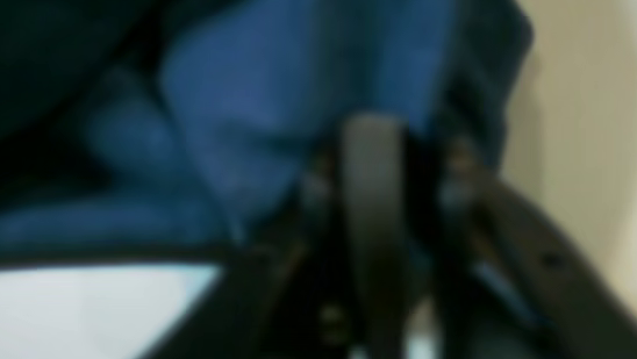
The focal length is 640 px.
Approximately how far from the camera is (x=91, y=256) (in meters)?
0.160

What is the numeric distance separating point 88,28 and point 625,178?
0.136 metres

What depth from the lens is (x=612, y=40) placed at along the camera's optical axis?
16.3cm

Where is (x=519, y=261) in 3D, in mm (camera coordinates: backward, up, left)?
(-80, -11, -26)

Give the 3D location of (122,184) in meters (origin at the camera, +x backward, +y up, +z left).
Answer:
(-0.164, -0.001, 0.047)

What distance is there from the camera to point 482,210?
9.3 cm

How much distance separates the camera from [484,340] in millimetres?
87

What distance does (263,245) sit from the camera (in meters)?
0.092

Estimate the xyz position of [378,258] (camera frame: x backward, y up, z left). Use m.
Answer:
(-0.102, -0.013, -0.010)

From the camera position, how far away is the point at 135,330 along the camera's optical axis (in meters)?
0.157

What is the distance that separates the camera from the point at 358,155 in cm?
10.8

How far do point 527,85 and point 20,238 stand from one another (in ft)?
0.429

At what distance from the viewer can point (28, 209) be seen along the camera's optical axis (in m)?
0.164

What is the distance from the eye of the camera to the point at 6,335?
164 millimetres

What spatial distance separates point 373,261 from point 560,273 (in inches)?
1.30

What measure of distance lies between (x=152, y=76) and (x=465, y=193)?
3.99 inches
